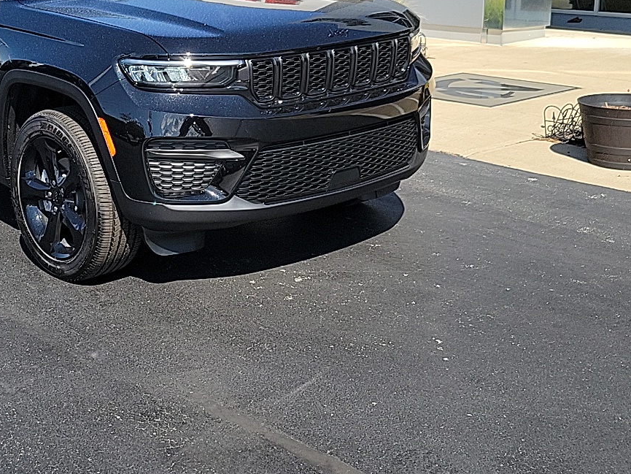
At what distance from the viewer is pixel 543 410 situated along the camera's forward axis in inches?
149

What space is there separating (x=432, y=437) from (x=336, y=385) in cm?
48

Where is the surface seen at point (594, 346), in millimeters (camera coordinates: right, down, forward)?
(1104, 430, 4359)

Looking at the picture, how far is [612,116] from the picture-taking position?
710 cm

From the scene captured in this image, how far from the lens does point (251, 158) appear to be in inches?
171

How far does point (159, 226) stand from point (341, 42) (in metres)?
1.17

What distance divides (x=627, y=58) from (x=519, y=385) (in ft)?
29.7

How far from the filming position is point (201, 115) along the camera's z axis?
4237mm

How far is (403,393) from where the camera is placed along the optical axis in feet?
12.7

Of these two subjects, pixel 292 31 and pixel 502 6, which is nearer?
pixel 292 31

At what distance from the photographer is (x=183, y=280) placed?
16.2ft

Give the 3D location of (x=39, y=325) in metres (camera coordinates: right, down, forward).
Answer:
(-1.20, 0.39, 4.36)

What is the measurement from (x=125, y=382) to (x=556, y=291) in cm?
215

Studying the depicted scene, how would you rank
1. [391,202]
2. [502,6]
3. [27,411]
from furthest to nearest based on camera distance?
1. [502,6]
2. [391,202]
3. [27,411]

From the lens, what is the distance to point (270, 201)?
447 cm

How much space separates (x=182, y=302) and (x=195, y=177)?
0.68 metres

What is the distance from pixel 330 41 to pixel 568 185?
9.29ft

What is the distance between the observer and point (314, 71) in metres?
4.52

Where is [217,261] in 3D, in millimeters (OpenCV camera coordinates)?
(-504, 122, 5221)

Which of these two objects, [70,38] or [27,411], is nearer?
[27,411]

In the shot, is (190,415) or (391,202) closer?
(190,415)

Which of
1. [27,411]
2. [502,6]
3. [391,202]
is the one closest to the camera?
[27,411]

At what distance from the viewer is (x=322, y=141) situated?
4572 millimetres
